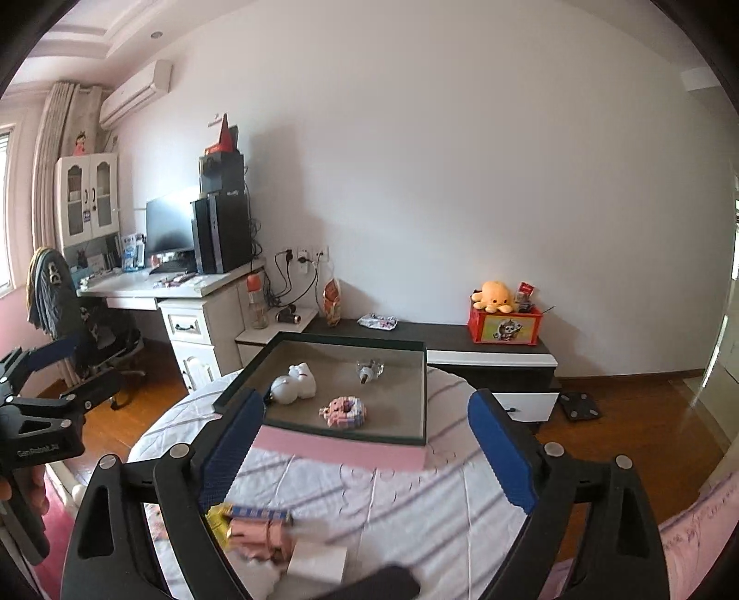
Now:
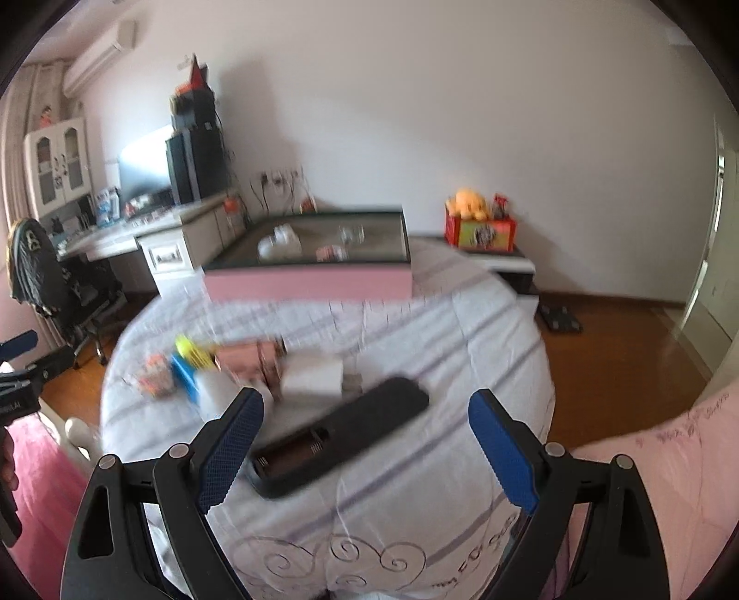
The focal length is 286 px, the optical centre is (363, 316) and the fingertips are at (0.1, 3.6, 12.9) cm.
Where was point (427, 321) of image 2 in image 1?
[434, 500]
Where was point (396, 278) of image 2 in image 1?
[408, 453]
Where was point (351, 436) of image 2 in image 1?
out of view
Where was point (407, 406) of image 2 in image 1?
[399, 591]
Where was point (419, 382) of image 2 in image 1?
[414, 572]
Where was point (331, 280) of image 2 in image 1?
[342, 448]
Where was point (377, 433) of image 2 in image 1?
out of view
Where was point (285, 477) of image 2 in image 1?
out of view
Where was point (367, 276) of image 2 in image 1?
[379, 449]
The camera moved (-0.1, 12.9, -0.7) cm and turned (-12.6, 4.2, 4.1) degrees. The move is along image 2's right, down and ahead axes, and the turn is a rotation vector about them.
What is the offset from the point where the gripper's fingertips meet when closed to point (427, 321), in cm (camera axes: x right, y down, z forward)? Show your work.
Match in image 1: (434, 500)
Lens distortion: too large to triangulate
Depth ≈ 30.9 cm
Right of the camera = (x - centre x) * depth / focal length = (427 - 363) * 30.9 / 286 = 6.9 cm
Down from the camera = (y - centre y) * depth / focal length = (321 - 316) * 30.9 / 286 = 0.5 cm
Offset = (right, down, depth) - fingertips = (6.9, 0.5, 30.9) - (0.1, 3.6, 12.9) = (6.8, -3.1, 18.0) cm
Between the fingers? no
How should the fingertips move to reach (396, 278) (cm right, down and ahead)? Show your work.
Match in image 1: (408, 453)
Lens distortion: too large to triangulate
Depth ≈ 32.9 cm
Right of the camera = (x - centre x) * depth / focal length = (396 - 363) * 32.9 / 286 = 3.8 cm
Down from the camera = (y - centre y) * depth / focal length = (278 - 316) * 32.9 / 286 = -4.4 cm
Offset = (right, down, depth) - fingertips = (3.8, -4.4, 32.9) - (0.1, 3.6, 12.9) = (3.7, -8.0, 20.0) cm
Between the fingers? no
